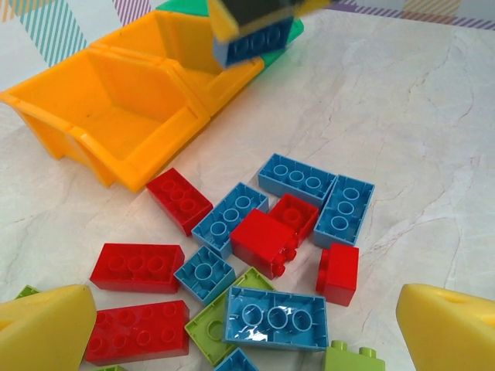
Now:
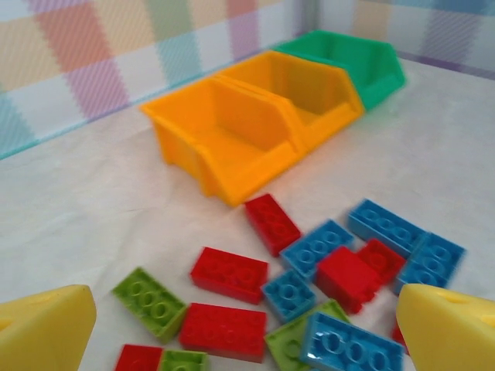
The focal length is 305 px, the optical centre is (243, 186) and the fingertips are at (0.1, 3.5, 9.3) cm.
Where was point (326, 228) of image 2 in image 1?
[237, 193]
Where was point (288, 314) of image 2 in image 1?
[207, 295]
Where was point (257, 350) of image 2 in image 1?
[175, 344]
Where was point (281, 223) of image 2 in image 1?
[190, 198]
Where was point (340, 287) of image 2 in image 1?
[256, 253]
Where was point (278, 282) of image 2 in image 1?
[193, 263]
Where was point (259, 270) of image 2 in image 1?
[170, 255]
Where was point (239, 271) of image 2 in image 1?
[148, 262]
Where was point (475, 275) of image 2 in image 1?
[386, 208]
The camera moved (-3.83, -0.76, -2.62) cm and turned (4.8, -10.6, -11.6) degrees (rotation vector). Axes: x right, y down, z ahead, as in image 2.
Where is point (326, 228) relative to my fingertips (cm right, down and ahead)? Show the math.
Match in image 1: (237, 193)
Lens distortion: small
Without the rotation = (237, 193) rotated by (-4.8, 10.6, 11.6) degrees = (290, 223)
Disparity in x = 290 - 326 = -36 px
Pixels from centre = 290 - 243 = 47 px
Depth = (focal length · move right - pixels from centre · move ahead) / disparity = (305 · (-3.83) - 47 · (-2.62)) / (-36) = (-1168.15 - (-123.14)) / (-36) = -1045.01 / (-36) = 29.0 cm
Right of the camera = (x - centre x) · depth / focal length = (326 - 243) · 29.0 / 305 = 7.9 cm
Down from the camera = (y - centre y) · depth / focal length = (228 - 186) · 29.0 / 305 = 4.0 cm
Offset = (right, down, depth) - fingertips = (7.9, 4.0, 29.0) - (0.1, 3.5, 9.3) = (7.8, 0.5, 19.7) cm
Is that point where the fingertips would close? no
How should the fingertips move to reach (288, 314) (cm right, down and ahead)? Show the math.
Match in image 1: (207, 295)
Lens distortion: small
Without the rotation = (207, 295) rotated by (-4.8, 10.6, 11.6) degrees = (239, 319)
Disparity in x = 239 - 288 = -49 px
Pixels from centre = 239 - 243 = -4 px
Depth = (focal length · move right - pixels from centre · move ahead) / disparity = (305 · (-3.83) - (-4) · (-2.62)) / (-49) = (-1168.15 - 10.48) / (-49) = -1178.63 / (-49) = 24.1 cm
Right of the camera = (x - centre x) · depth / focal length = (288 - 243) · 24.1 / 305 = 3.6 cm
Down from the camera = (y - centre y) · depth / focal length = (314 - 186) · 24.1 / 305 = 10.1 cm
Offset = (right, down, depth) - fingertips = (3.6, 10.1, 24.1) - (0.1, 3.5, 9.3) = (3.5, 6.6, 14.8) cm
Is that point where the fingertips would close? no
